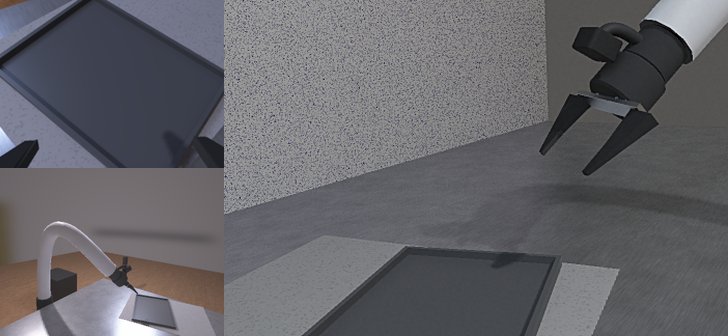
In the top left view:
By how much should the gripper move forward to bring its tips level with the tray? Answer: 17.6 centimetres.
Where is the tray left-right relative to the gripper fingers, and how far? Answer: Right by 0.2 centimetres.
